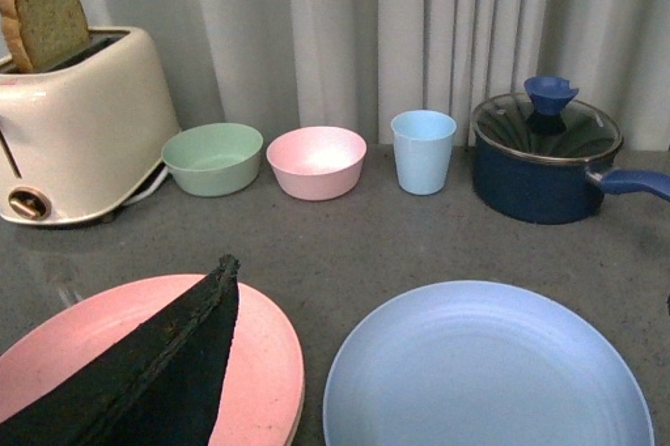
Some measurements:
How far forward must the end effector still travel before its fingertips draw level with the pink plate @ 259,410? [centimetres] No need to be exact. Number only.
15
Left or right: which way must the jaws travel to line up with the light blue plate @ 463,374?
right
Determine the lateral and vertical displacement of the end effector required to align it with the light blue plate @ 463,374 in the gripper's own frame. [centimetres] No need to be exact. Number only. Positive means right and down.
(3, 27)
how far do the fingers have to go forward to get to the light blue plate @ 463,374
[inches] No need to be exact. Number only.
7
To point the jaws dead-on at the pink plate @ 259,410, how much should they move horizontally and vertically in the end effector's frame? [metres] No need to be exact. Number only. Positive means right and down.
(-0.11, 0.26)
